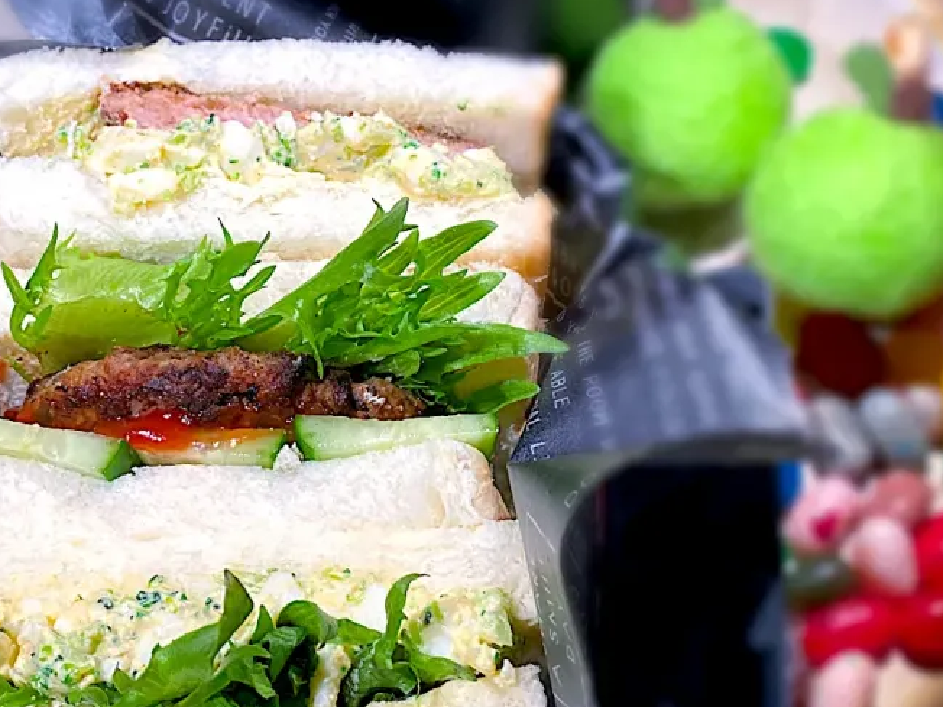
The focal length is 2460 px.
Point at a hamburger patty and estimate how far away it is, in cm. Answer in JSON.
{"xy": [210, 389], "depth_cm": 41.1}
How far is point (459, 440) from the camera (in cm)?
40.4
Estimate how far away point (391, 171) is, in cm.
42.5
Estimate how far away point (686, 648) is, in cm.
54.2
